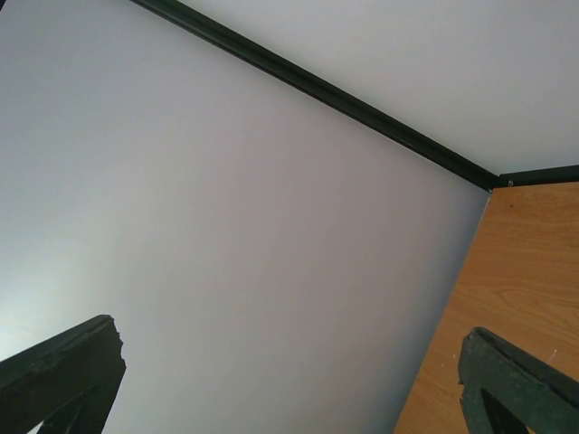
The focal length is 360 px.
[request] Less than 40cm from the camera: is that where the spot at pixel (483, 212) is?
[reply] nope
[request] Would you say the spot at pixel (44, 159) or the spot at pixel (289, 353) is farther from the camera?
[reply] the spot at pixel (289, 353)
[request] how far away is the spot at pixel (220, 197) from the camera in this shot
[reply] 64.3cm
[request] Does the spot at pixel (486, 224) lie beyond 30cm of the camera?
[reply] yep
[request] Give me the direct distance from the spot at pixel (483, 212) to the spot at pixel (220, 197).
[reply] 55.0cm
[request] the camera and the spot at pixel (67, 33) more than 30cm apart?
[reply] yep
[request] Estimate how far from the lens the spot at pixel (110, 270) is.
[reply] 60.9cm
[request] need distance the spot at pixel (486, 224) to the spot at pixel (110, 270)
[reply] 69.0cm
